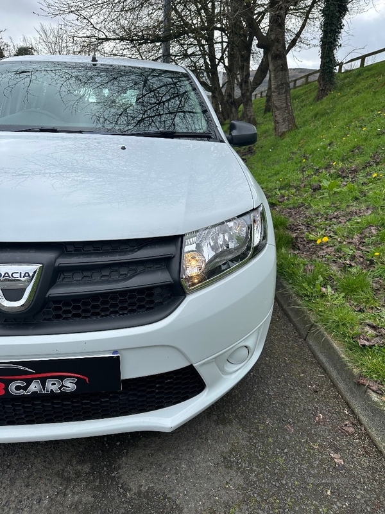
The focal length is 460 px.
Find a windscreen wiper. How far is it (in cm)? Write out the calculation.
Position in the image: (169, 134)
Edge pixels: (113, 133), (213, 135)
Size in the image = √((213 − 113)² + (135 − 133)²) = 100 px
Actual size ≈ 46.7 cm
Depth = focal length × actual size ÷ size in the image = 460 × 46.7 ÷ 100 = 214.8 cm
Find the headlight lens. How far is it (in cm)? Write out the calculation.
Position in the image: (222, 248)
Edge pixels: (181, 276), (265, 218)
Size in the image = √((265 − 181)² + (276 − 218)²) = 102 px
Actual size ≈ 34.8 cm
Depth = focal length × actual size ÷ size in the image = 460 × 34.8 ÷ 102 = 156.9 cm
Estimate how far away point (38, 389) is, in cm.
144.3
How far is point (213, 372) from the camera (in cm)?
158.9
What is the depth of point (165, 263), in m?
1.495
